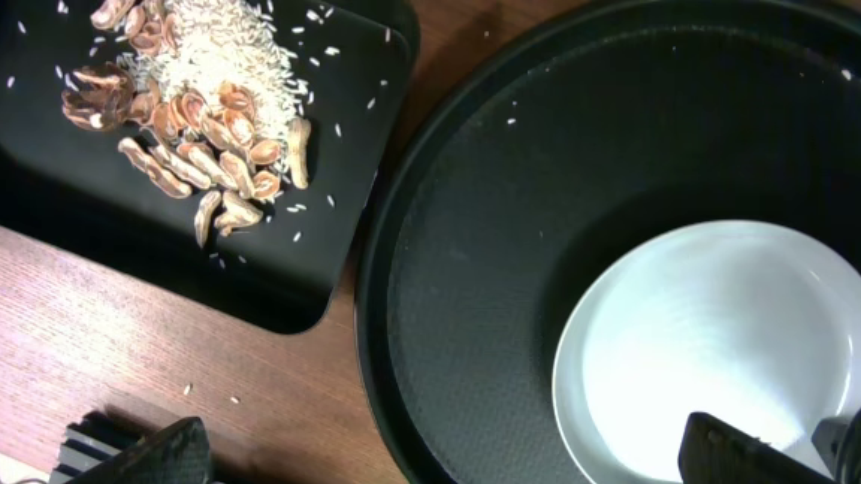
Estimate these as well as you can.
Measure the sideways offset of the flat tray located at (45, 194) from the jaws.
[A] right by 25.4 centimetres
[B] left by 25.4 centimetres

B

The flat tray located at (45, 194) — depth?
[A] 223.5 centimetres
[B] 58.8 centimetres
[C] 30.2 centimetres
[D] 114.6 centimetres

C

